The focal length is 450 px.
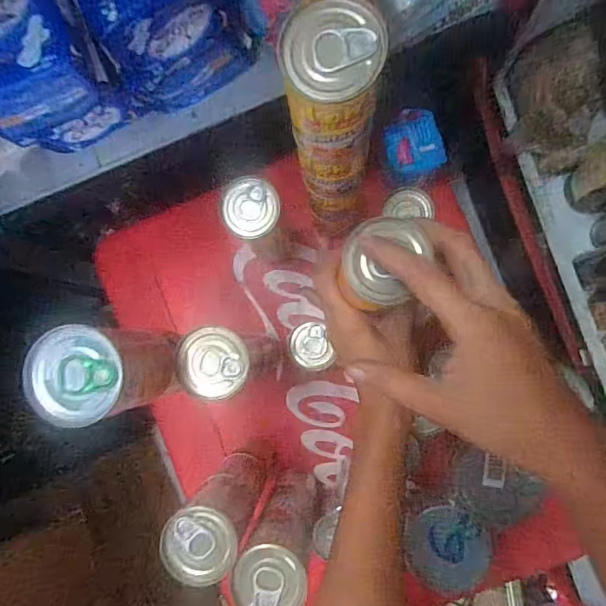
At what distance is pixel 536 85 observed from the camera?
0.534 metres

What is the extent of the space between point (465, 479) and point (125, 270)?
1.489 ft

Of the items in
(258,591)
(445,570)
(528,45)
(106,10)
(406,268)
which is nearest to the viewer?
(406,268)

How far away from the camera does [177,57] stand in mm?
430

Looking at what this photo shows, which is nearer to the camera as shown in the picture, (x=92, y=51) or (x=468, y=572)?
(x=92, y=51)

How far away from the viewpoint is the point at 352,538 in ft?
0.958

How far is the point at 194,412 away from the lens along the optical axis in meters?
0.549

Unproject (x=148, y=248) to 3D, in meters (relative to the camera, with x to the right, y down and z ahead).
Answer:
(-0.194, -0.067, 0.567)

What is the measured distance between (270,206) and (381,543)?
0.911 feet

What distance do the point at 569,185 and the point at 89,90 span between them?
541 mm

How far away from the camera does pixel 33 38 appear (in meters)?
0.355

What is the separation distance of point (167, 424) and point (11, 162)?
1.095ft

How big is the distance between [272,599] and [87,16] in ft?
1.506

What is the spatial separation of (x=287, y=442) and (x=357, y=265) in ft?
1.092

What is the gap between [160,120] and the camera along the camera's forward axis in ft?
1.648

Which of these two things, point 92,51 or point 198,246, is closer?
point 92,51

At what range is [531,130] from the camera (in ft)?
1.800

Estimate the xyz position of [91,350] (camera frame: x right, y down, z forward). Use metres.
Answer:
(-0.112, 0.026, 0.234)

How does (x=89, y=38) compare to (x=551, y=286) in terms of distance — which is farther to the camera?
(x=551, y=286)

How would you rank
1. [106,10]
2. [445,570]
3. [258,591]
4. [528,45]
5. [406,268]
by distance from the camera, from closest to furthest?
[406,268]
[258,591]
[106,10]
[445,570]
[528,45]

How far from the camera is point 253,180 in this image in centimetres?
39.6

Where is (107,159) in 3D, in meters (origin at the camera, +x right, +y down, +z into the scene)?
(-0.216, -0.157, 0.506)

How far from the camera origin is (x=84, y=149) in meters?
0.499
